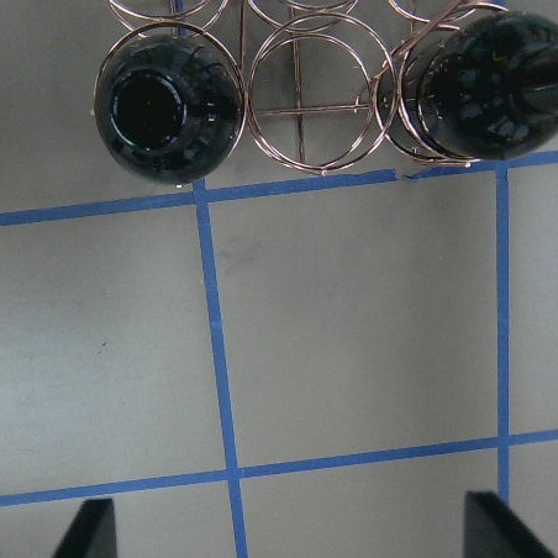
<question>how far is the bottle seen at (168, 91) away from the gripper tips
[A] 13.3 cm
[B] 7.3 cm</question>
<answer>A</answer>
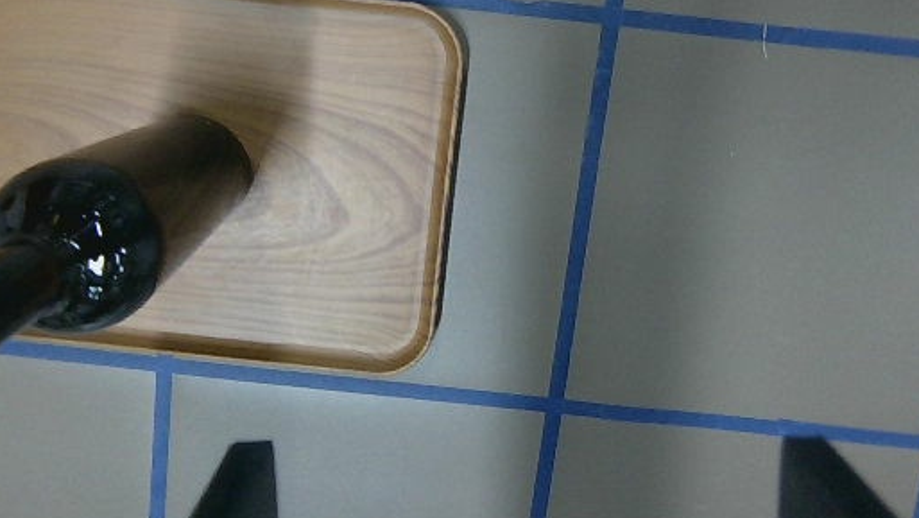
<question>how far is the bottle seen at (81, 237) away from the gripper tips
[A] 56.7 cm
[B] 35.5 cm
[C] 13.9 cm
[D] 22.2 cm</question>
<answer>D</answer>
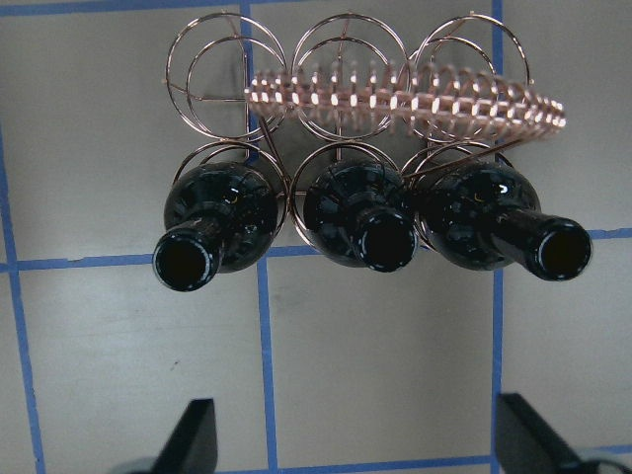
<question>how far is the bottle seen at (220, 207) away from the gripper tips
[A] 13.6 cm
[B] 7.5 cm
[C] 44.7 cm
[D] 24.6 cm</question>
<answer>A</answer>
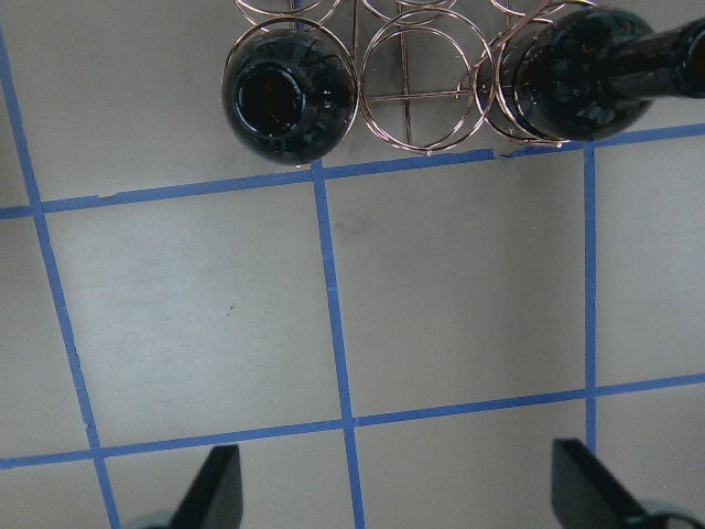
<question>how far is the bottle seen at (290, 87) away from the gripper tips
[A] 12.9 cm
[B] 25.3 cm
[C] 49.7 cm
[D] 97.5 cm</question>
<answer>A</answer>
